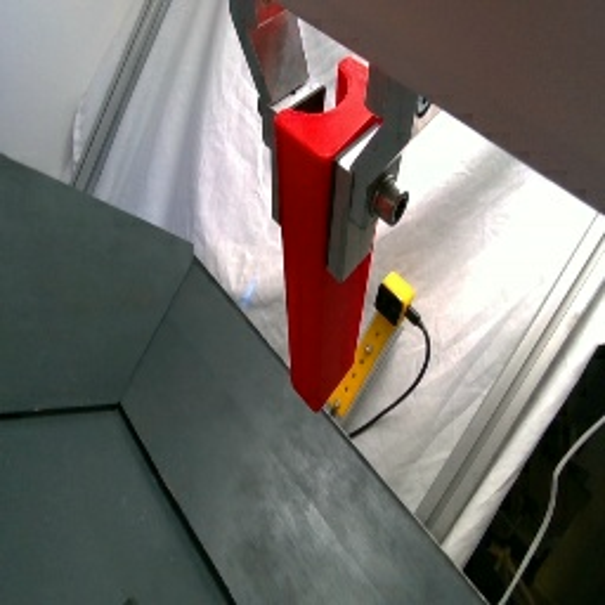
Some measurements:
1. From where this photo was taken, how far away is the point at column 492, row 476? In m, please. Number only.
0.471
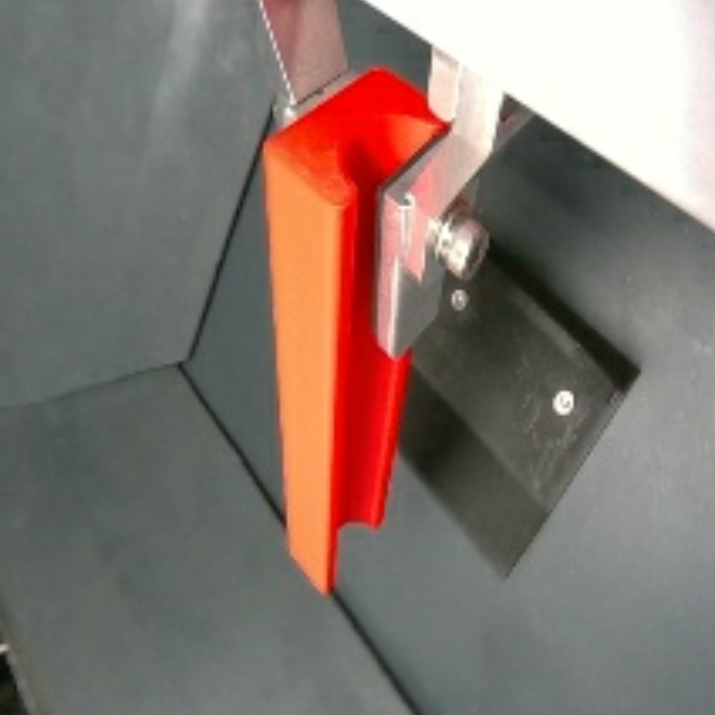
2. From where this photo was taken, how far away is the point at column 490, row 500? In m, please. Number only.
0.307
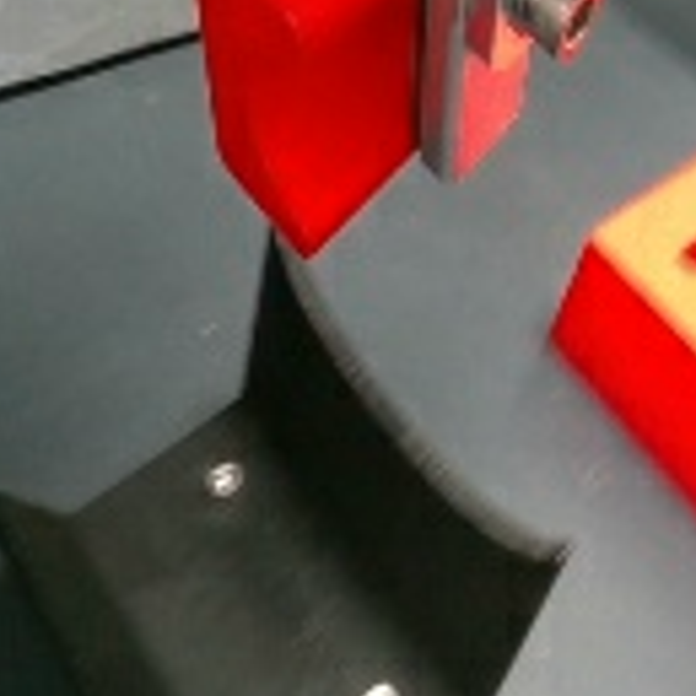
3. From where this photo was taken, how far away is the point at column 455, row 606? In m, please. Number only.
0.261
